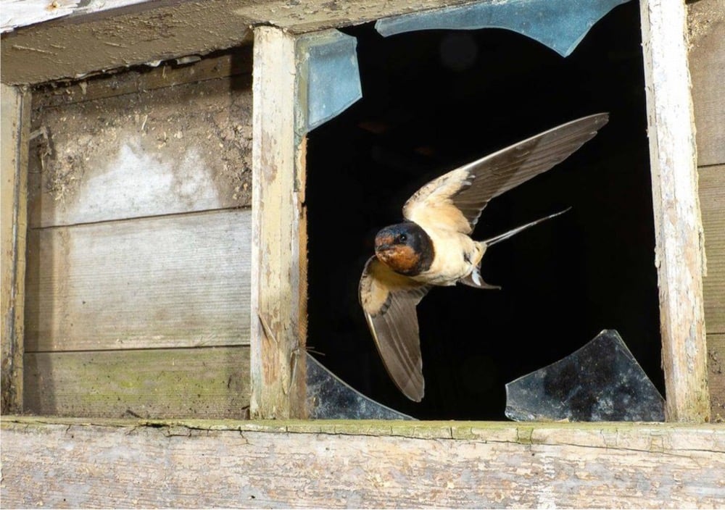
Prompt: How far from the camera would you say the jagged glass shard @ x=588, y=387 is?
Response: 0.76 m.

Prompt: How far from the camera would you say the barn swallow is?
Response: 0.93 m.

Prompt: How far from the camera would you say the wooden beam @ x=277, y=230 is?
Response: 0.82 m.

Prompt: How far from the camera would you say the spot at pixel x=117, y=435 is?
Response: 0.80 m.

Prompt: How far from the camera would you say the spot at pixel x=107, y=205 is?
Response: 0.94 m.

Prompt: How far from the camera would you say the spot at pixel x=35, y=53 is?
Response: 0.89 m.

